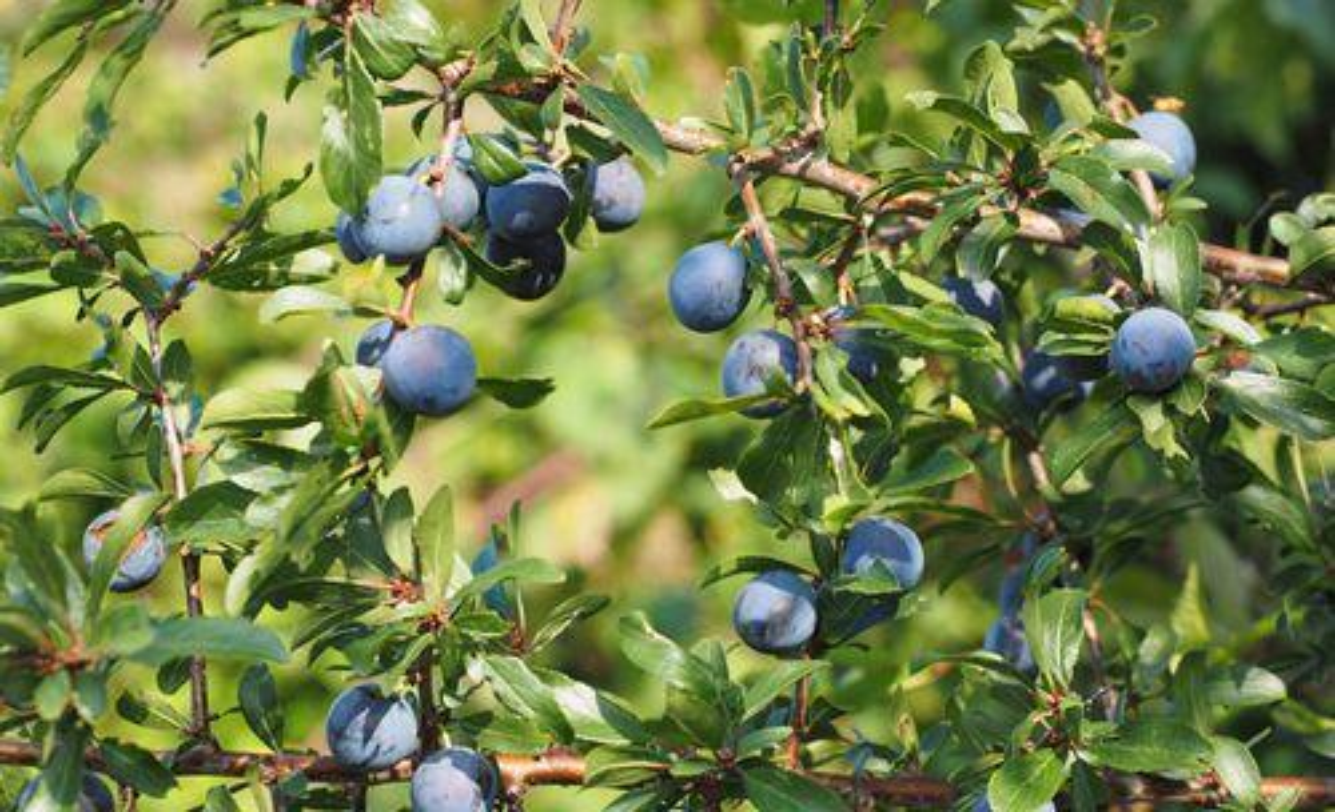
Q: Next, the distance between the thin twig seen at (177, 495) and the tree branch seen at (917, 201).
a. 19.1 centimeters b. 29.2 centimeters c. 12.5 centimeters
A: c
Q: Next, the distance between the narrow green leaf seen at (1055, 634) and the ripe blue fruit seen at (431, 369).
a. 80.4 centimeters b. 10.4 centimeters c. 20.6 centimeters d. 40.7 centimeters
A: b
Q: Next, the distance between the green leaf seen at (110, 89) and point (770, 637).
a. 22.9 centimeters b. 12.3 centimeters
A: b
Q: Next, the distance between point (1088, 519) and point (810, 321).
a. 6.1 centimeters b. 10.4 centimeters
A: b
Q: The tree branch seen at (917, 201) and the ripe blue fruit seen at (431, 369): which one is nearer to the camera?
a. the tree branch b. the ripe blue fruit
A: b
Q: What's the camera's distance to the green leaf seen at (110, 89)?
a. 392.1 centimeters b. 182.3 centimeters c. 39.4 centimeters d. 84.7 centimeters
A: c
